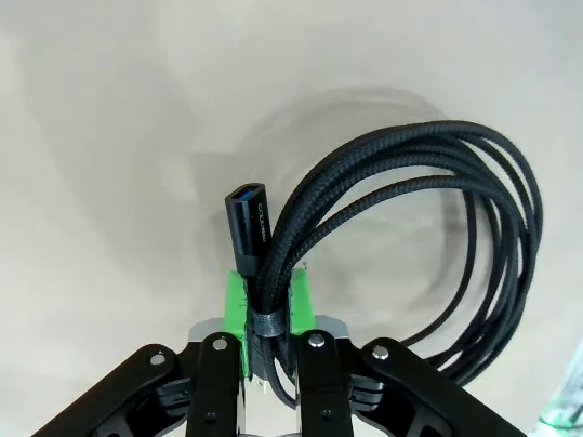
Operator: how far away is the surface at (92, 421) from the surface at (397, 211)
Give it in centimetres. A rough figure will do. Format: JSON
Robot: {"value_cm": 15}
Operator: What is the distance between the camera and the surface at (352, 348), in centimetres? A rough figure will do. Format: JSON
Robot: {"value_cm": 11}
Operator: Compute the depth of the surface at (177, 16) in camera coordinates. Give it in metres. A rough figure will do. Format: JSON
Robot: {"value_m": 0.14}
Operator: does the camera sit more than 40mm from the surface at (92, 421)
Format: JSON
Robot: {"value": true}
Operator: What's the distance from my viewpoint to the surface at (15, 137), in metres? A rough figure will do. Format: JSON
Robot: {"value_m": 0.15}
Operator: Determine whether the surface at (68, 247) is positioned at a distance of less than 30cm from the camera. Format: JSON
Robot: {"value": true}
